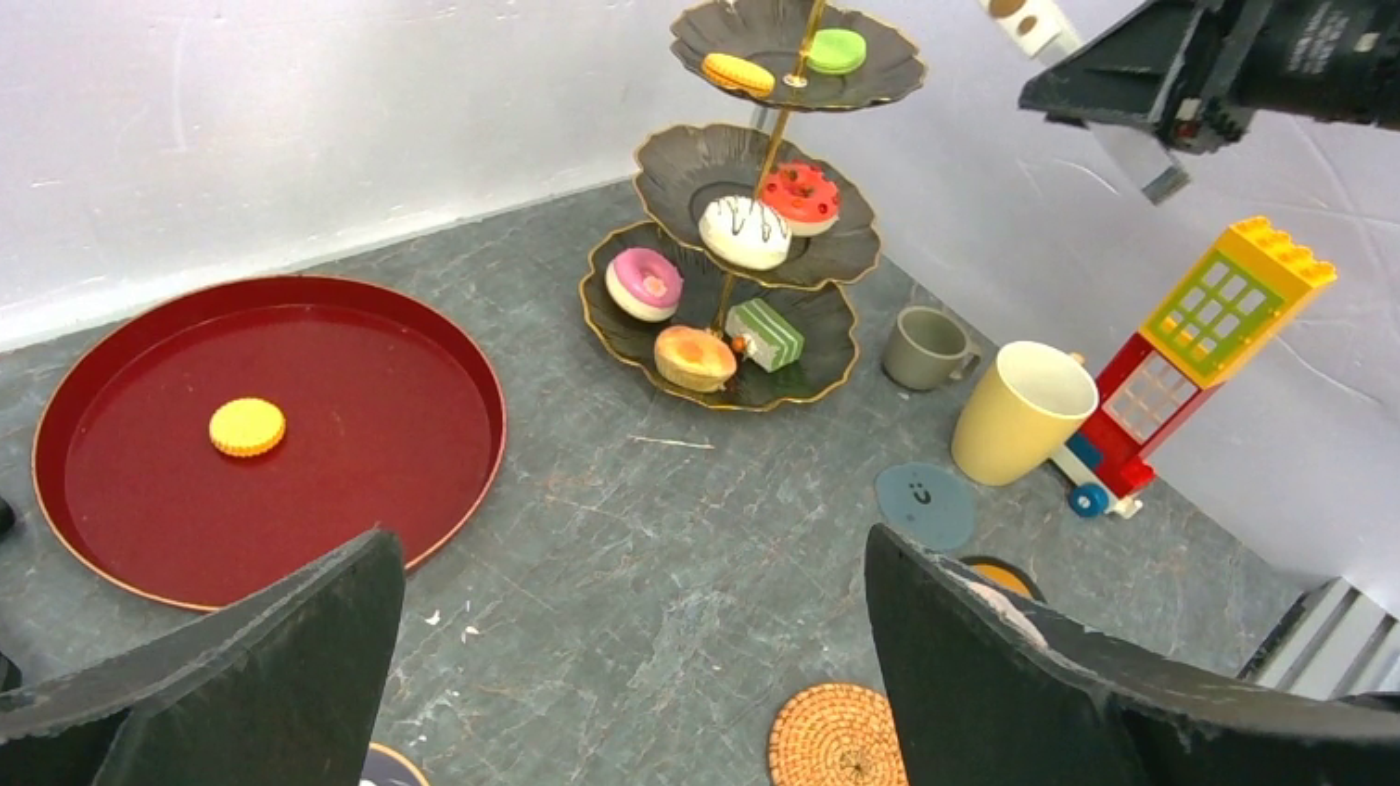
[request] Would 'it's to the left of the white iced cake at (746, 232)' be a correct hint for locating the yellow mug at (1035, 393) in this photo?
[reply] no
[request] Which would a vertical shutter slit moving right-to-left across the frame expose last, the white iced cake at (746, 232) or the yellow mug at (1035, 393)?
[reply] the white iced cake
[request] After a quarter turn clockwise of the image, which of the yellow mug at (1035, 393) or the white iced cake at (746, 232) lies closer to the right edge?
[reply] the white iced cake
